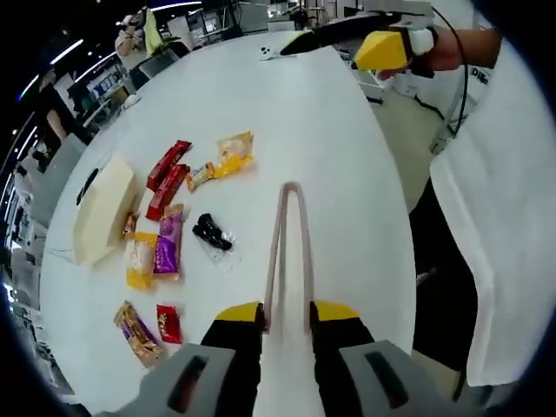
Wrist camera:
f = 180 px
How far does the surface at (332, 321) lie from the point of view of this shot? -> 7.8 cm.
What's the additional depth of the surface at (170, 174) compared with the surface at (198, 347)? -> 16.3 cm.
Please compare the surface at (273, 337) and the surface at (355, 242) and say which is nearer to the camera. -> The surface at (273, 337).
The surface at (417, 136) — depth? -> 128.9 cm.
